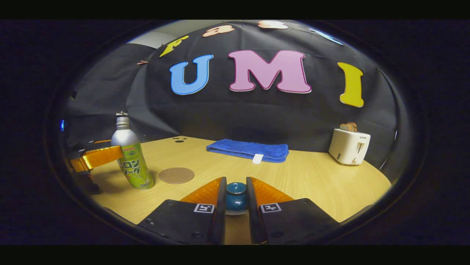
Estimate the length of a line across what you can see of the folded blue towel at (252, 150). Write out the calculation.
True size ≈ 34.5 cm
Edge pixels: (206, 146), (288, 154)
Apparent size = sqrt((288 - 206)^2 + (154 - 146)^2) = 82 px
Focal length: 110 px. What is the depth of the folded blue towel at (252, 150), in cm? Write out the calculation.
Depth = focal length * true size / apparent size = 110 * 34.5 / 82 = 46.3 cm
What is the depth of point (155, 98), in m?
0.52
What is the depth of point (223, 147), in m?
0.48
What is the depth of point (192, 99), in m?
0.57
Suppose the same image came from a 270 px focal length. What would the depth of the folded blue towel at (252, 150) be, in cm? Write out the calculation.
Depth = focal length * true size / apparent size = 270 * 34.5 / 82 = 113.6 cm
